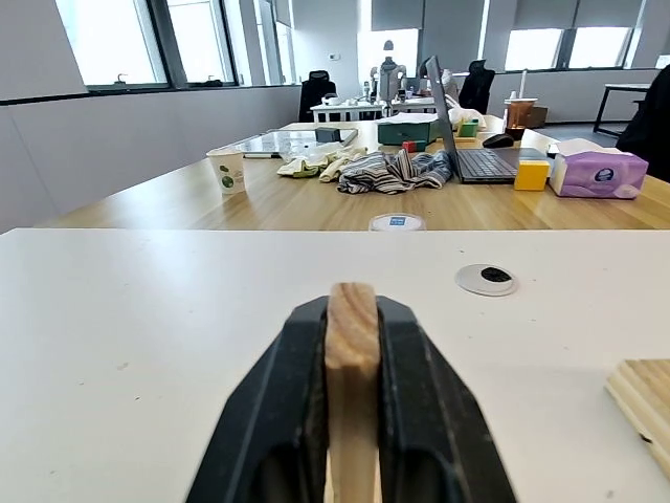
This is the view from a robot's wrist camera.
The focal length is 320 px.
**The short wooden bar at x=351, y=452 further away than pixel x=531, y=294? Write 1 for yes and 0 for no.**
0

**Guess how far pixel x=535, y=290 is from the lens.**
0.269 metres

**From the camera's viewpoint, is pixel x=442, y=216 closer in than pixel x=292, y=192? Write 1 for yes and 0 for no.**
1

